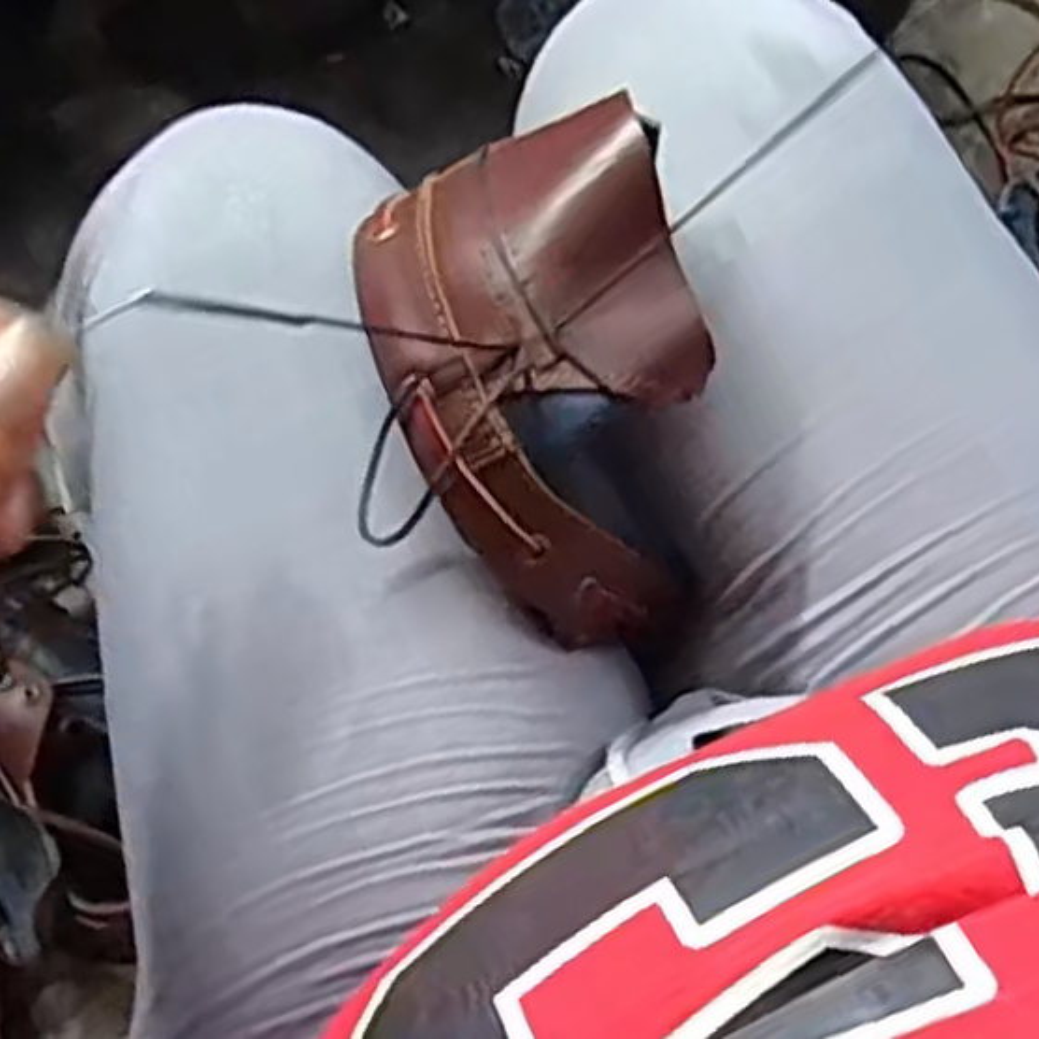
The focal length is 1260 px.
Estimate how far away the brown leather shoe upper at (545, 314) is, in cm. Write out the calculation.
Endpoints: (486, 145), (623, 640)
Physical size ≈ 13.1 cm
Apparent size = √((623 − 486)² + (640 − 145)²) = 514 px
Distance from the camera = focal length × physical size / apparent size = 1260 × 13.1 / 514 = 32.1 cm
